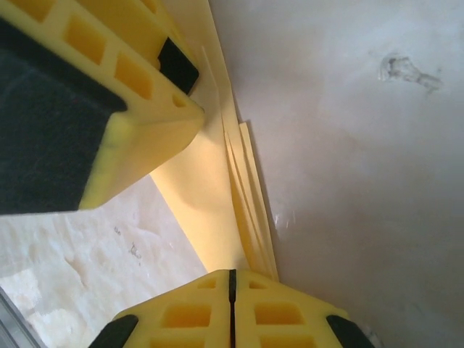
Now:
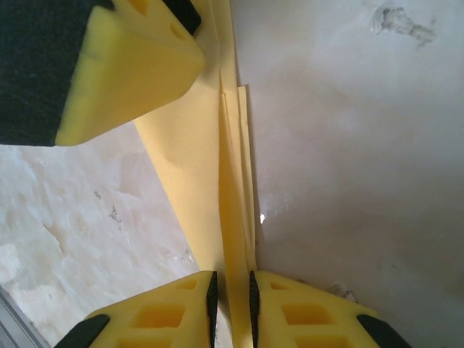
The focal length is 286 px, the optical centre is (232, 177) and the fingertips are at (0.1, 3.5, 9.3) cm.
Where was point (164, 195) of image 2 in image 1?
[181, 233]
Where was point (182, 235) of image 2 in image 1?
[201, 269]
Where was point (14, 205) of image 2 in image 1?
[37, 239]
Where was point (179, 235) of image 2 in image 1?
[198, 270]
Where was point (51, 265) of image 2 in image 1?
[72, 299]
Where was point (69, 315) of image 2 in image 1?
out of view
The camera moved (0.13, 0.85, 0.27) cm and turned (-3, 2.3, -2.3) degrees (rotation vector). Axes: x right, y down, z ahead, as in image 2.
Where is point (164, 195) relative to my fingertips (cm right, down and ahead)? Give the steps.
Same point in image 1: (181, 233)
Lens distortion: small
Without the rotation = (181, 233) rotated by (3, -2.3, 2.3) degrees = (168, 216)
Shift in y = 216 - 195 = 21 px
Pixels from centre = 216 - 177 = 39 px
Depth = (focal length * move down - pixels from centre * move ahead) / shift = (286 * 0.85 - 39 * 0.27) / 21 = (243.1 - 10.53) / 21 = 232.57 / 21 = 11.1 cm
Right of the camera = (x - centre x) * depth / focal length = (164 - 232) * 11.1 / 286 = -2.6 cm
Down from the camera = (y - centre y) * depth / focal length = (195 - 177) * 11.1 / 286 = 0.7 cm
Offset = (right, down, depth) - fingertips = (-2.6, 0.7, 11.1) - (0.1, 3.5, 9.3) = (-2.7, -2.8, 1.8) cm
Between the fingers? no
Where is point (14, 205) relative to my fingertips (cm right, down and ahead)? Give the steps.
Same point in image 1: (37, 239)
Lens distortion: small
Without the rotation = (37, 239) rotated by (3, -2.3, 2.3) degrees = (20, 217)
Shift in y = 217 - 205 = 12 px
Pixels from centre = 217 - 177 = 40 px
Depth = (focal length * move down - pixels from centre * move ahead) / shift = (286 * 0.85 - 40 * 0.27) / 12 = (243.1 - 10.8) / 12 = 232.3 / 12 = 19.4 cm
Right of the camera: about -15.0 cm
Down from the camera: about 1.9 cm
Offset = (right, down, depth) - fingertips = (-15.0, 1.9, 19.4) - (0.1, 3.5, 9.3) = (-15.1, -1.6, 10.1) cm
Between the fingers? no
